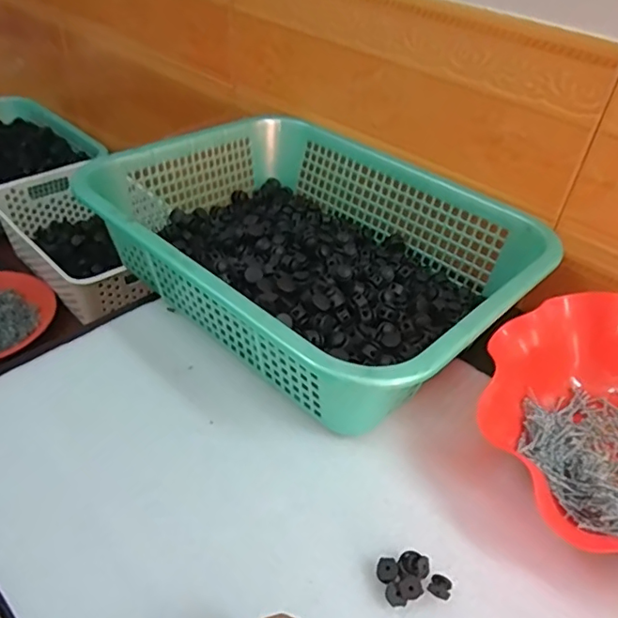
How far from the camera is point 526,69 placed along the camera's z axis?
0.48 metres

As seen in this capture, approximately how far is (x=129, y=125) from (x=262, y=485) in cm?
109.4

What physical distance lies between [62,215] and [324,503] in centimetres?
79.1

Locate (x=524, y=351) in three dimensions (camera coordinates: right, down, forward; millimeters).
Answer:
(179, 36, 459)

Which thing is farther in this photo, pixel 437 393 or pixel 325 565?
pixel 437 393

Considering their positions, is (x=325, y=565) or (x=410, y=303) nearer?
(x=325, y=565)

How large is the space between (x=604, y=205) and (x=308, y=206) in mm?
320

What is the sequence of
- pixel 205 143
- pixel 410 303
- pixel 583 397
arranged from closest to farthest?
pixel 583 397
pixel 410 303
pixel 205 143

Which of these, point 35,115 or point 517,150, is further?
point 35,115

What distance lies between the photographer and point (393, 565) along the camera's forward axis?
347 millimetres

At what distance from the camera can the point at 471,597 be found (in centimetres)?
34.3

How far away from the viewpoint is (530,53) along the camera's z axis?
0.47 m

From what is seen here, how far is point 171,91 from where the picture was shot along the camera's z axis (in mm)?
1222

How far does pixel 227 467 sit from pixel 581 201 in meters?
0.38

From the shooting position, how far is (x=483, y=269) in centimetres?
55.6

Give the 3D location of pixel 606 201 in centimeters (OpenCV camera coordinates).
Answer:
(25.9, -9.4, 48.1)

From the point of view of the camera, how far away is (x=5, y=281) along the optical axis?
32.97 inches

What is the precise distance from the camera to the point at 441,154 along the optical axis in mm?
575

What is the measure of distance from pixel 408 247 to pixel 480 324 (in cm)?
22.8

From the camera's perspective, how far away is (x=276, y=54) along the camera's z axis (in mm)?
678

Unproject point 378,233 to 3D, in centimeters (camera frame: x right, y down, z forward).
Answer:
(8.0, -8.6, 62.9)

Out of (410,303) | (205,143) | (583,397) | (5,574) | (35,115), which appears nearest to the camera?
(5,574)

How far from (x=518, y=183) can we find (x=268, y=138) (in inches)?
11.60
